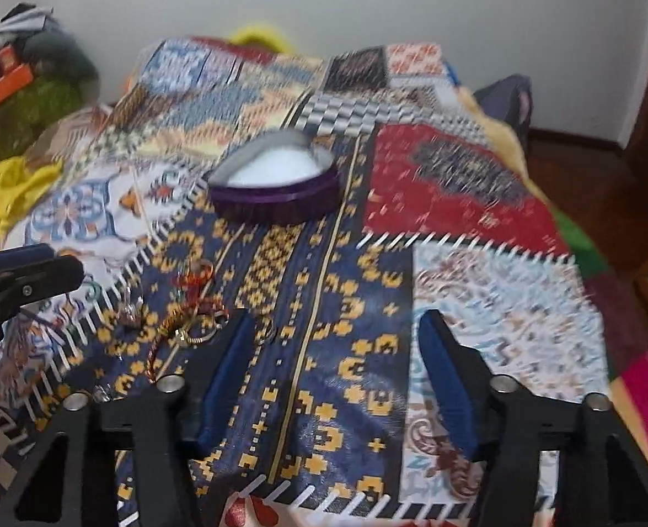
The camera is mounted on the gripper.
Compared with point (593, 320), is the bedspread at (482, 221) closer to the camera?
no
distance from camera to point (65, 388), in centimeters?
approximately 14.4 cm
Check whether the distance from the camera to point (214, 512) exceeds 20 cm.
no
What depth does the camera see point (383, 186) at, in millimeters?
approximately 264 mm
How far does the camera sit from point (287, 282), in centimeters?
approximately 20.4 cm
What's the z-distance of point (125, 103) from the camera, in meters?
approximately 0.521 m
